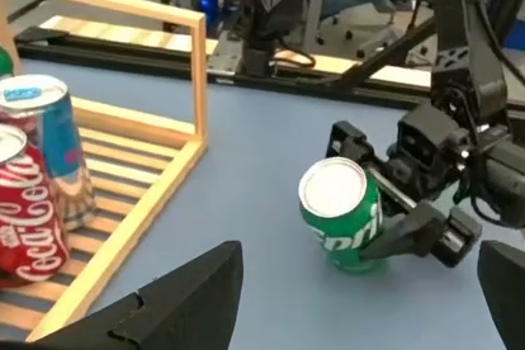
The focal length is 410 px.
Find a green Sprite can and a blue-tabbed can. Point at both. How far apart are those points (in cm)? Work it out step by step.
Green Sprite can: at (340, 203), depth ~ 33.2 cm
Blue-tabbed can: at (31, 100), depth ~ 31.4 cm
Offset across the image ~ 25.3 cm
Depth offset = 33.2 - 31.4 = 1.8 cm
Distance = sqrt(offset across the image**2 + depth offset**2) = sqrt(25.3**2 + 1.8**2) = 25.4 cm
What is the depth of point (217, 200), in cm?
46.0
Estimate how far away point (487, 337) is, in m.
0.381
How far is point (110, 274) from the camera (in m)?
0.357
